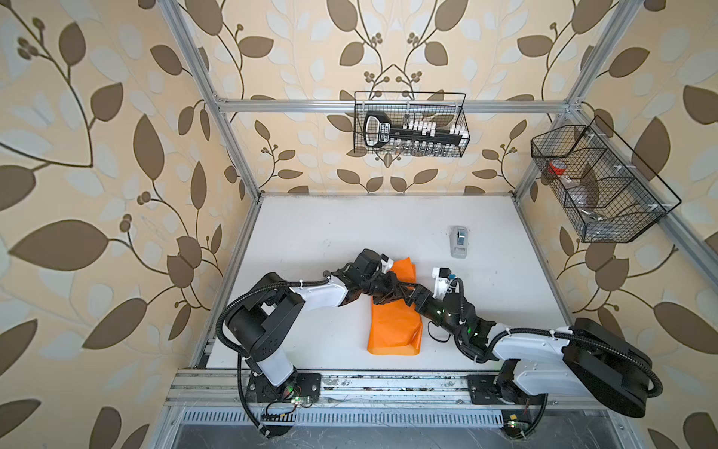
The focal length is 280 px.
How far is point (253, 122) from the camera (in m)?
1.00
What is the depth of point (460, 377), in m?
0.78
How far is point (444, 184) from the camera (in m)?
1.22
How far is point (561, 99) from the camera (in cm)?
93.0
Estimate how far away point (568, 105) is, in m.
0.91
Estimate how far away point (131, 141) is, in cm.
63.5
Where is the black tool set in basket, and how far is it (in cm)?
(379, 129), 84.9 cm
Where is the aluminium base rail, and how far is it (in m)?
(181, 388), 0.767 m
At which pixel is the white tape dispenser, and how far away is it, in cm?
(459, 234), 102.6 cm
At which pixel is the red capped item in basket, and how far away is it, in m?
(558, 166), 0.888 m
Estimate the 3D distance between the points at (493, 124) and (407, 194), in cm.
44.3
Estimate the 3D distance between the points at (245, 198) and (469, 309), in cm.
100.4
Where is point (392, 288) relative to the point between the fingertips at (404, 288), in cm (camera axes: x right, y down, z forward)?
-4.0, -1.5, -6.4
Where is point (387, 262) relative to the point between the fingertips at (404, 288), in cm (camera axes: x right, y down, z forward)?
-4.7, -7.1, 3.4
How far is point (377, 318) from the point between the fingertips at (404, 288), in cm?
12.0
